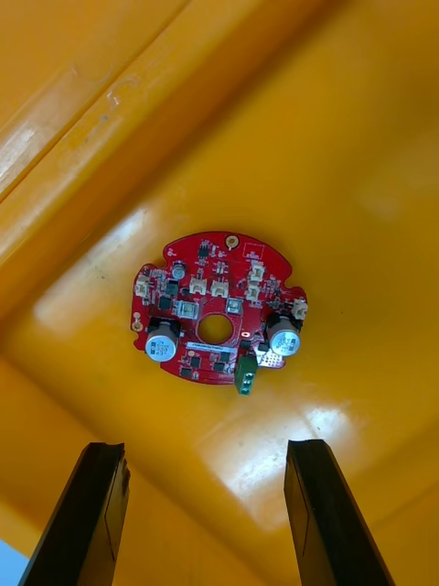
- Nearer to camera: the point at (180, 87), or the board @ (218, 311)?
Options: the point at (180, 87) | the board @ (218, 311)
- the point at (180, 87)
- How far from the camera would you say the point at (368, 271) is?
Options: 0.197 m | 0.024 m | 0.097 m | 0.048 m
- 0.197 m
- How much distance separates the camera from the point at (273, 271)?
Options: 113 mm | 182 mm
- 182 mm
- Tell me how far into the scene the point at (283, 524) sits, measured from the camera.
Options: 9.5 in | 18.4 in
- 9.5 in
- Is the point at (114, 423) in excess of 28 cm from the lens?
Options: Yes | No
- No
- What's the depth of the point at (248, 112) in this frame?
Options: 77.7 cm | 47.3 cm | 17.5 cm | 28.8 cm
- 17.5 cm
